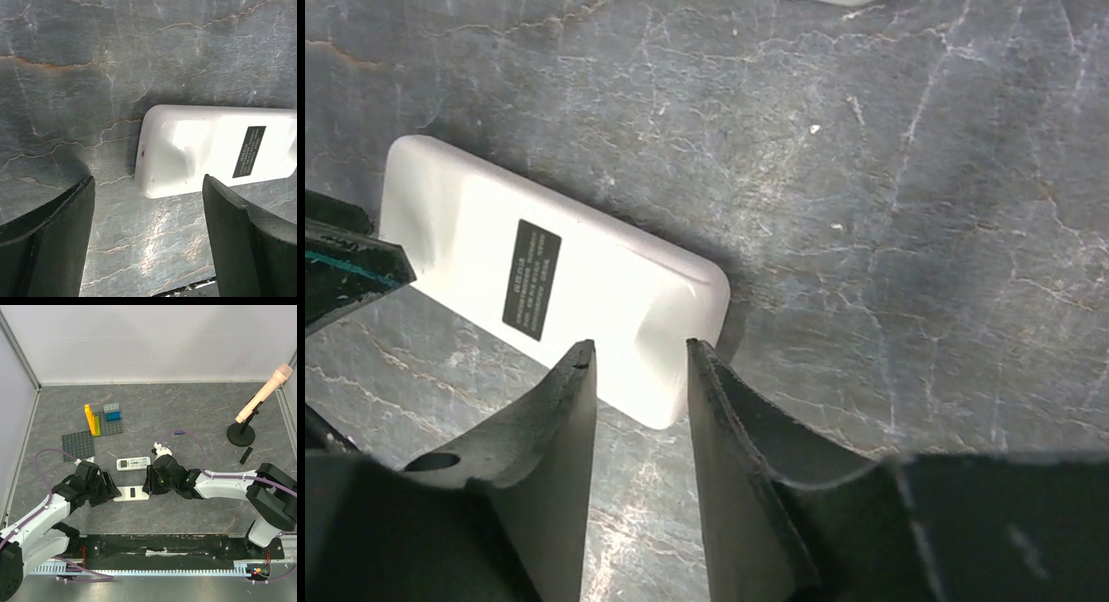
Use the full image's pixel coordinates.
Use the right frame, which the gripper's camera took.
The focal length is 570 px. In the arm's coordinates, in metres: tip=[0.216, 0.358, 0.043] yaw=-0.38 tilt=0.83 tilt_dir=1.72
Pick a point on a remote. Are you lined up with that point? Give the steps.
Remote: at (553, 279)
Going straight down, the gripper lands at: (666, 338)
Offset right in the image: about -0.039 m
Offset up in the image: about 0.015 m
Image right, in the arm's axes = (cos(yaw), sin(yaw)) = (cos(-0.38), sin(-0.38)) = (0.929, -0.371)
Image up, in the arm's axes = (-sin(yaw), cos(yaw)) = (0.371, 0.929)
Move = offset right * image right + offset up * image up = -0.039 * (0.929, -0.371) + 0.015 * (0.371, 0.929) = (-0.031, 0.028) m
Target = tip + move = (0.216, 0.358) + (-0.031, 0.028) = (0.185, 0.386) m
Distance to move = sqrt((-0.031)^2 + 0.028^2) = 0.042 m
Lined up (within 0.02 m)? 0.042 >= 0.02, so no
